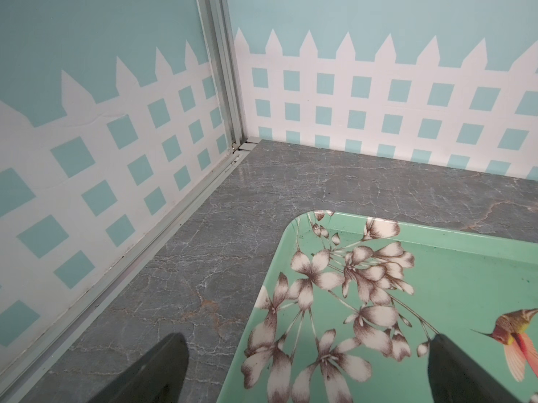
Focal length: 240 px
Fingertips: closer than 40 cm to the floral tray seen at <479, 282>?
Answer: yes
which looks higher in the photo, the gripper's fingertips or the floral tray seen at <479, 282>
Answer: the floral tray seen at <479, 282>
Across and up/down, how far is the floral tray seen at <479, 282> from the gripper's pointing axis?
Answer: right 16.9 cm, down 7.4 cm
